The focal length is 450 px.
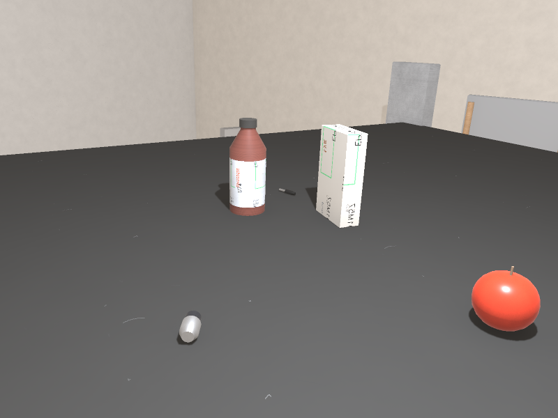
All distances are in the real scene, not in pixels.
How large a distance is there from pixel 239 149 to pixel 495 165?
0.789 meters

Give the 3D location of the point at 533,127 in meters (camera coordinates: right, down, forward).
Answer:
(1.048, -0.334, 1.837)

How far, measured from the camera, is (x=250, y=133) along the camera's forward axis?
747mm

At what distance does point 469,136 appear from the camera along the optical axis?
1606 millimetres

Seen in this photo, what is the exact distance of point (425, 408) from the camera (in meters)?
0.372

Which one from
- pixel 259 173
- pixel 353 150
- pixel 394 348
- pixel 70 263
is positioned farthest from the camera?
pixel 259 173

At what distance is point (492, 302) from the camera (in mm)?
460

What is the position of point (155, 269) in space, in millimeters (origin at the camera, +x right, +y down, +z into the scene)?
(-162, 79, 584)

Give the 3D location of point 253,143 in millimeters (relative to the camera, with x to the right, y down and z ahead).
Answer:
(-42, -110, 745)

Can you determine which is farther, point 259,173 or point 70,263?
point 259,173

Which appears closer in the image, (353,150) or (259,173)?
(353,150)

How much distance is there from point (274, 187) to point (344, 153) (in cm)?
27.2

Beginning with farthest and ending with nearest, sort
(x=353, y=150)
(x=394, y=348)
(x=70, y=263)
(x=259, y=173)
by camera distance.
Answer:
(x=259, y=173) → (x=353, y=150) → (x=70, y=263) → (x=394, y=348)

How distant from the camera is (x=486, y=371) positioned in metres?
0.418

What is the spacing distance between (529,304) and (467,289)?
4.48 inches

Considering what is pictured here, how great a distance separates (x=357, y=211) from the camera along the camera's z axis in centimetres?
74.2

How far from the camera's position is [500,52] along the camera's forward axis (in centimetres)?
250.5

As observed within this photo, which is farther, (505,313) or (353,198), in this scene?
(353,198)

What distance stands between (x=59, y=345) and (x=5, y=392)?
0.213 ft

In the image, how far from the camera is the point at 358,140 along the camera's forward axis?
0.697 meters

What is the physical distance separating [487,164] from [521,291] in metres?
0.846

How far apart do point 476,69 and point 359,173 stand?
2273mm

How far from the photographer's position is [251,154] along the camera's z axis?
2.437ft
